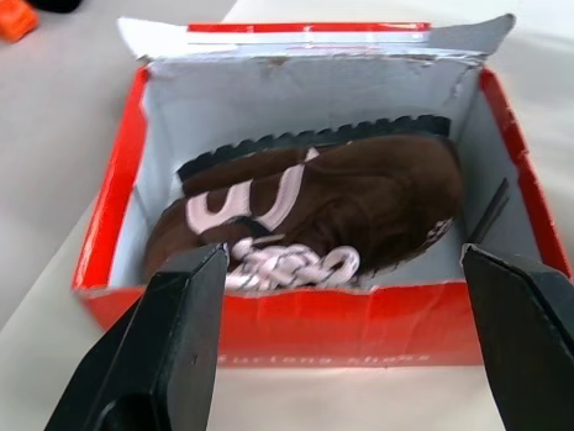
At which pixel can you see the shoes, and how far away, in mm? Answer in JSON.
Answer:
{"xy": [319, 206], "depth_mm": 226}

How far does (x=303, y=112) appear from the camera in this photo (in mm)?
262

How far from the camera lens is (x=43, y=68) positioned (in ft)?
1.276

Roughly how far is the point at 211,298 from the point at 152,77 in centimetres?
18.3

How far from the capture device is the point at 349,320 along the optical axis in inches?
7.23

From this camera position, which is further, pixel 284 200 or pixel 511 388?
pixel 284 200

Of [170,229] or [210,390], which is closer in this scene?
[210,390]

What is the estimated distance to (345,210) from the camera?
0.732 feet

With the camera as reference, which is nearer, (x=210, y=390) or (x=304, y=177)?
(x=210, y=390)

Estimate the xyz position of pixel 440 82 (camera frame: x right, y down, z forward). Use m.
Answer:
(0.078, -0.068, 0.248)

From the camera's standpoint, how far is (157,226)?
237 millimetres

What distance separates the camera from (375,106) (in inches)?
10.16

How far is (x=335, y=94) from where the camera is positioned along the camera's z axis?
0.832 feet

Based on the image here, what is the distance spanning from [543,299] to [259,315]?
12.4 centimetres

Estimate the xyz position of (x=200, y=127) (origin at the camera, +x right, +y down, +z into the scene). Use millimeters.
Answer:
(-46, -47, 268)

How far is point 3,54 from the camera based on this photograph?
39.8 cm

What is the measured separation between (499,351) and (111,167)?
16.7 centimetres

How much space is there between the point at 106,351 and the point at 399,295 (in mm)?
117
